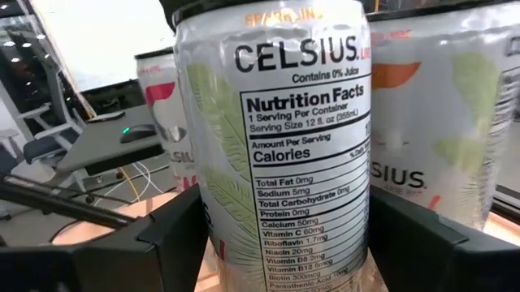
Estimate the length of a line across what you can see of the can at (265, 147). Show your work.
Physical span ≈ 5.1 cm
Edges: (192, 152), (370, 140)
Apparent span = √((370 − 192)² + (152 − 140)²) = 178 px
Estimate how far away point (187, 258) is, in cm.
7.7
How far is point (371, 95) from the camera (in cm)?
10.1
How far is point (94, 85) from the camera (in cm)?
259.5
